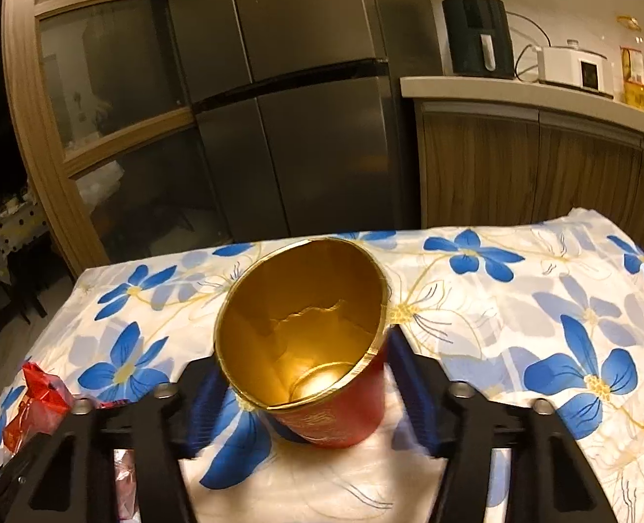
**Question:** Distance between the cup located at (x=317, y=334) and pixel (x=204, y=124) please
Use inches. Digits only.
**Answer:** 39.6

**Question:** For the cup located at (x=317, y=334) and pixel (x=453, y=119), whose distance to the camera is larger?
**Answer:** pixel (x=453, y=119)

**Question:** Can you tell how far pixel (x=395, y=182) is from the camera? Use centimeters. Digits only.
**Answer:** 68.5

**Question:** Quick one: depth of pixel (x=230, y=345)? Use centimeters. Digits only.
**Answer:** 10.6

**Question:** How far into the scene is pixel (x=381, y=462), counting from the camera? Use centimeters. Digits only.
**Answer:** 11.8

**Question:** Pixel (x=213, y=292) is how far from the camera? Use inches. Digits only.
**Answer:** 10.2

